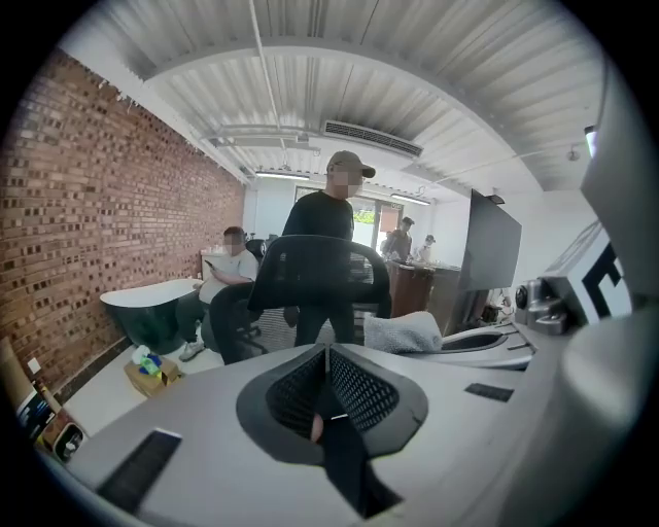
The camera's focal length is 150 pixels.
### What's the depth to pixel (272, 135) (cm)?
approx. 152.7 centimeters

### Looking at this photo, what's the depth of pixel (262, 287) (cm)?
approx. 26.5 centimeters

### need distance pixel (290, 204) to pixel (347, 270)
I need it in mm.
approx. 3469 millimeters

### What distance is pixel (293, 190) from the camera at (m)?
approx. 3.363 meters

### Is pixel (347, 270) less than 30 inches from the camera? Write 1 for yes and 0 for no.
1

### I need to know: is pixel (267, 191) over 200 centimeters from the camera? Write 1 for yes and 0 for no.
1

